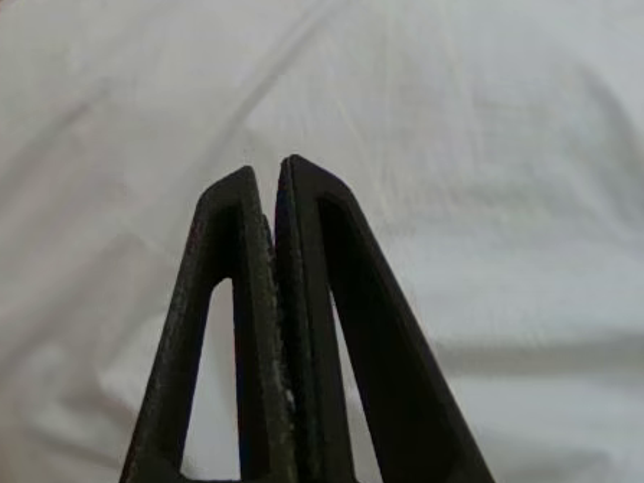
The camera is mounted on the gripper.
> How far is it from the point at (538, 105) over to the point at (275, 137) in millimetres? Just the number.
130
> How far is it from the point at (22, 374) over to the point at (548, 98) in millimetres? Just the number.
318
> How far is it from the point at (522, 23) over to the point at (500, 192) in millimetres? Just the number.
87
